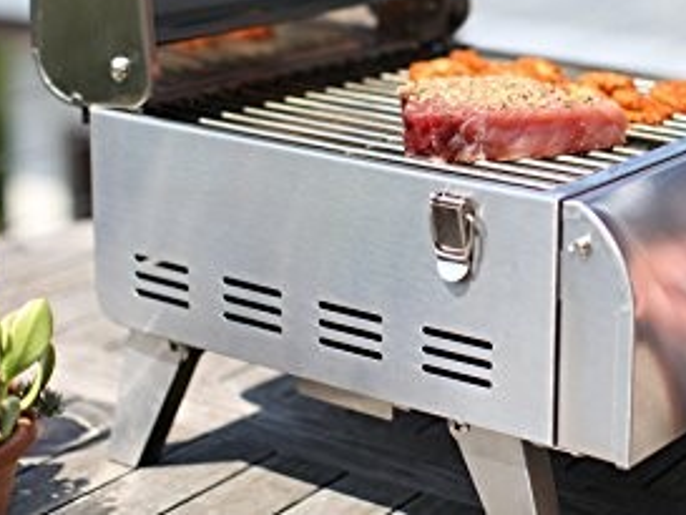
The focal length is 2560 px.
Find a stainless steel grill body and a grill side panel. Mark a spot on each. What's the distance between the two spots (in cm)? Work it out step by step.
Stainless steel grill body: pixel (531, 290), depth ≈ 143.4 cm
Grill side panel: pixel (325, 272), depth ≈ 151.5 cm
Gap across the image ≈ 12.3 cm
Depth gap = 151.5 − 143.4 = 8.1 cm
Straight-line distance = √(gap across the image² + depth gap²) = √(12.3² + 8.1²) = 14.7 cm
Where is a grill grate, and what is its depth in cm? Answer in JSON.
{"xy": [380, 126], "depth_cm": 162.0}
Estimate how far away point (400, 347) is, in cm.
149.4
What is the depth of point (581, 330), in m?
1.427
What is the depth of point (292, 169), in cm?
151.6
